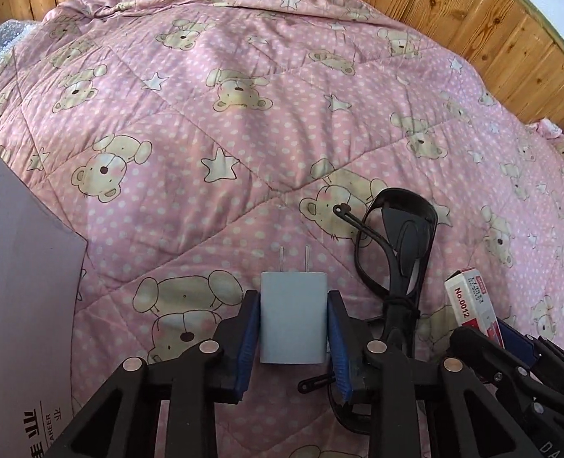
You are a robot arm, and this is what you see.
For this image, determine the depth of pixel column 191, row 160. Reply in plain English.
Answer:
The range from the camera to pixel column 191, row 160 is 6.5 in.
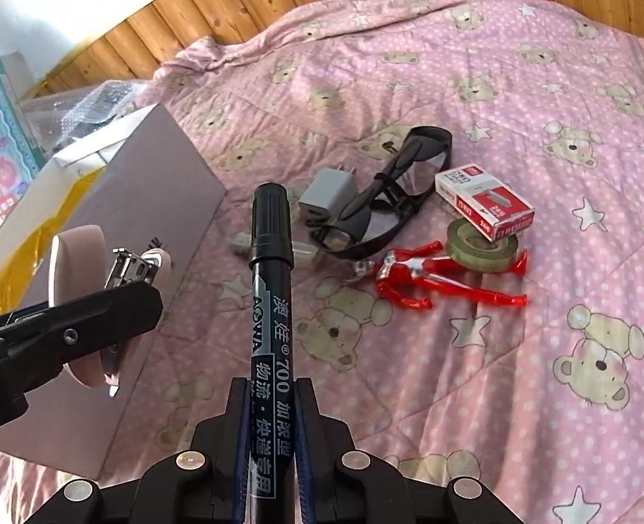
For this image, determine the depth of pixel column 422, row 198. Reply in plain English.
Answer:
The range from the camera to pixel column 422, row 198 is 10.5 in.
